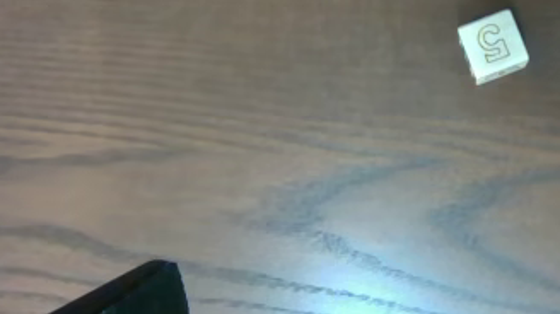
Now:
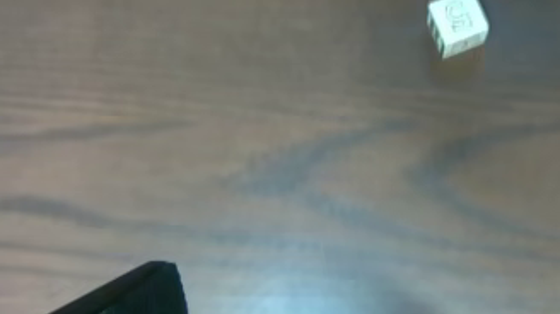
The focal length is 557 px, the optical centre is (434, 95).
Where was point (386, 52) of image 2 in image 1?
[412, 76]
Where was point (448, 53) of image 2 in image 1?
[482, 82]
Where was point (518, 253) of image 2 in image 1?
[554, 311]
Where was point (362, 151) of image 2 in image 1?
[384, 189]
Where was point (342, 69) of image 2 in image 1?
[363, 95]
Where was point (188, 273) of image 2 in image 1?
[202, 311]
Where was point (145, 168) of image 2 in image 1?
[158, 198]
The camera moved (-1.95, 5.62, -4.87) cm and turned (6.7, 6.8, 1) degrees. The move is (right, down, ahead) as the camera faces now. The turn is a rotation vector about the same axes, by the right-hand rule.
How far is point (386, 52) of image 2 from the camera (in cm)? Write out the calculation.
Same point in image 1: (412, 76)
Lens distortion: small
Without the rotation = (412, 76) rotated by (-6.7, -6.8, -1) degrees = (345, 142)
Disparity in y = 142 − 52 = 90 px
Pixels from centre = 142 − 95 = 47 px
Depth = (focal length × move down − pixels from centre × move ahead) ÷ disparity = (557 × 5.62 − 47 × (-4.87)) ÷ 90 = (3130.34 − (-228.89)) ÷ 90 = 3359.23 ÷ 90 = 37.3 cm
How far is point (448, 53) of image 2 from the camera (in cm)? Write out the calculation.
Same point in image 1: (482, 82)
Lens distortion: small
Without the rotation = (482, 82) rotated by (-6.7, -6.8, -1) degrees = (416, 147)
Disparity in y = 147 − 53 = 94 px
Pixels from centre = 147 − 95 = 52 px
Depth = (focal length × move down − pixels from centre × move ahead) ÷ disparity = (557 × 5.62 − 52 × (-4.87)) ÷ 94 = (3130.34 − (-253.24)) ÷ 94 = 3383.58 ÷ 94 = 36.0 cm
